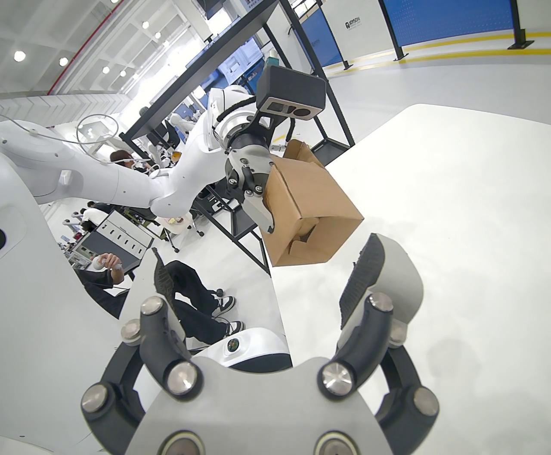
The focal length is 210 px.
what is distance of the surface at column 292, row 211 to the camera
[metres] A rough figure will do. 0.19 m
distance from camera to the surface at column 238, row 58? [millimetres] 3778 mm
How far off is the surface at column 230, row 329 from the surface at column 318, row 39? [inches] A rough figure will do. 188 in
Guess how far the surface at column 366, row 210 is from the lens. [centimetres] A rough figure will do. 44 cm
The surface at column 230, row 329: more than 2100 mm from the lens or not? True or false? false
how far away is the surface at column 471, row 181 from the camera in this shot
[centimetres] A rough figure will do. 34 cm
